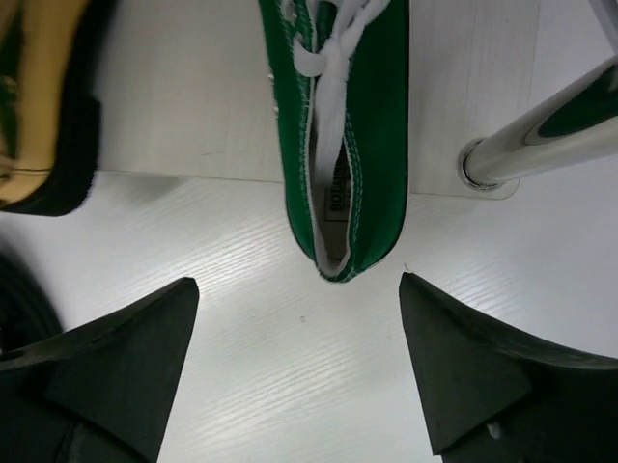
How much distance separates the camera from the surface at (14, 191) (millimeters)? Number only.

213

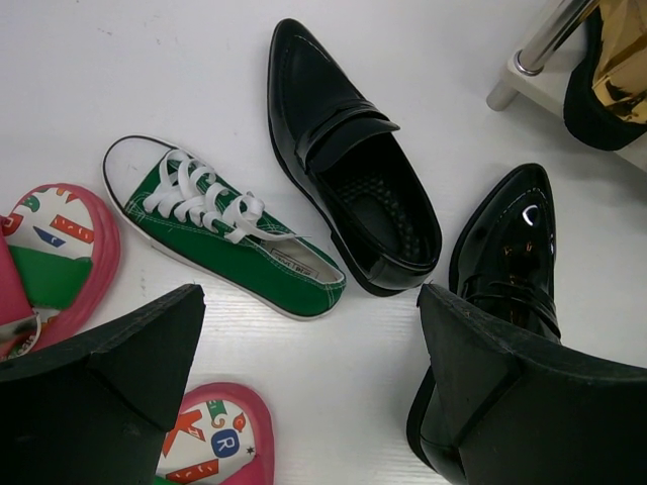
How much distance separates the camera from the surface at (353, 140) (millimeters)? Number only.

324

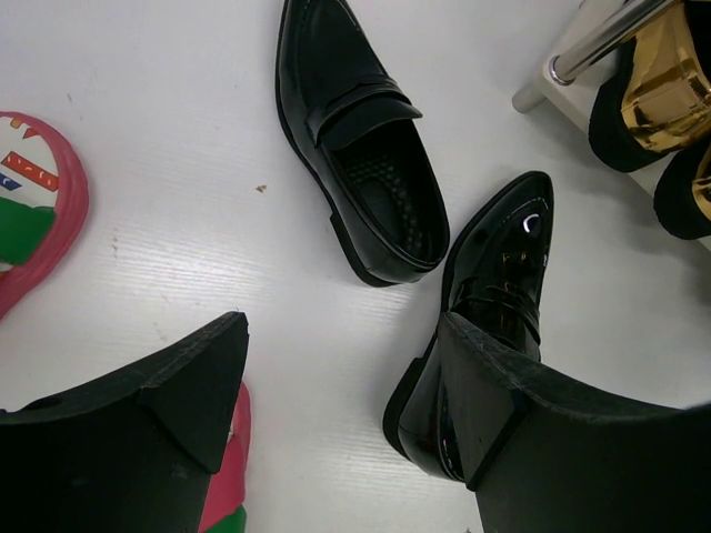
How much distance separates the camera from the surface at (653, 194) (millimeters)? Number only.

427

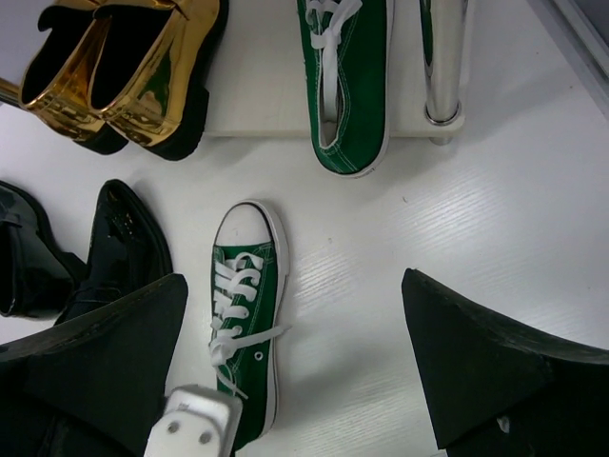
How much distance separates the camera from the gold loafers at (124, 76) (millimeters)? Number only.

356

